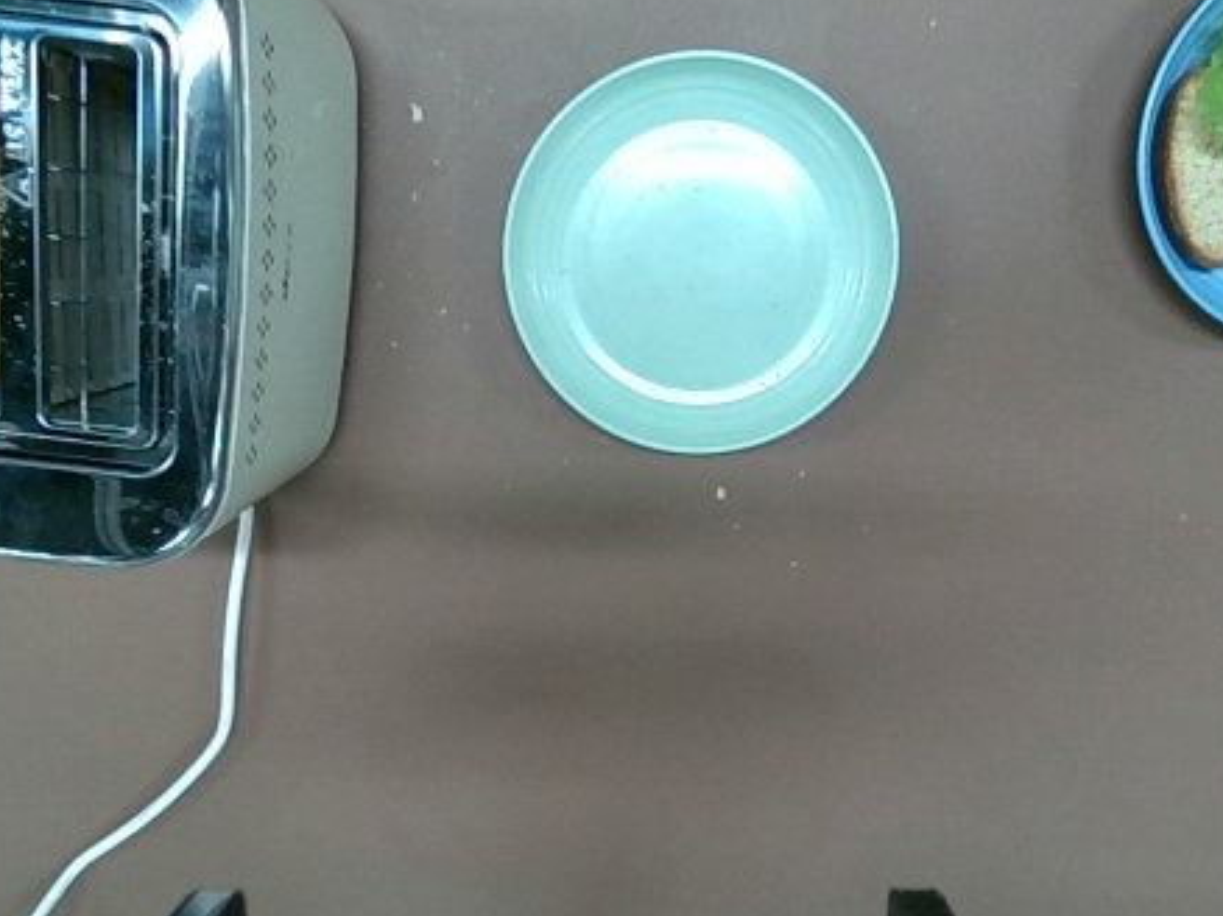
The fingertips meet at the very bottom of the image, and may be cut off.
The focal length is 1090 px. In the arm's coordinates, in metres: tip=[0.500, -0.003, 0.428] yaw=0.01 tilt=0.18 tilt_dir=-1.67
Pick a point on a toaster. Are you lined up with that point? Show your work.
Toaster: pixel (168, 85)
Going straight down, the gripper lands at: (634, 407)
Error right in the picture ≈ -0.156 m
Error up in the picture ≈ 0.148 m
Picture right, in the arm's axes = (cos(yaw), sin(yaw)) = (cos(0.01), sin(0.01)) = (1.000, 0.010)
Picture up, in the arm's axes = (-sin(yaw), cos(yaw)) = (-0.010, 1.000)
Move = error right × picture right + error up × picture up = -0.156 × (1.000, 0.010) + 0.148 × (-0.010, 1.000) = (-0.157, 0.146) m
Target = tip + move = (0.500, -0.003) + (-0.157, 0.146) = (0.343, 0.143) m
Length of the move = √((-0.157)² + 0.146²) = 0.214 m
Lined up (within 0.02 m)? 0.214 ≥ 0.02, so no
